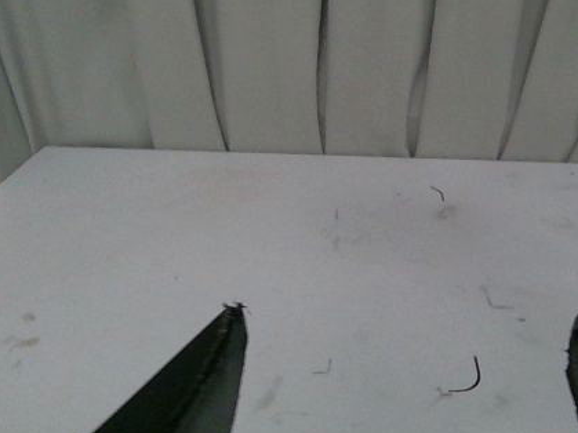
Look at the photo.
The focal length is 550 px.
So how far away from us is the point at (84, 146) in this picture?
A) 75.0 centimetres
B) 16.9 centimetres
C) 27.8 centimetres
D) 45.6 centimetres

A

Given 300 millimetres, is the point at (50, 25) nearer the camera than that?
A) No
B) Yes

A

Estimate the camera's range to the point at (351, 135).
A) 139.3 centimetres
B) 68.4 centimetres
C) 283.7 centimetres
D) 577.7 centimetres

B

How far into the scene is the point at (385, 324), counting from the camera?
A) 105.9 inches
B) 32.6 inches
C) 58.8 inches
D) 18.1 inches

D

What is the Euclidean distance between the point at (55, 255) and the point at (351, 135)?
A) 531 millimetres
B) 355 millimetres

B

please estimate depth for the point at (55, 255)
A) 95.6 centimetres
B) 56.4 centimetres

B

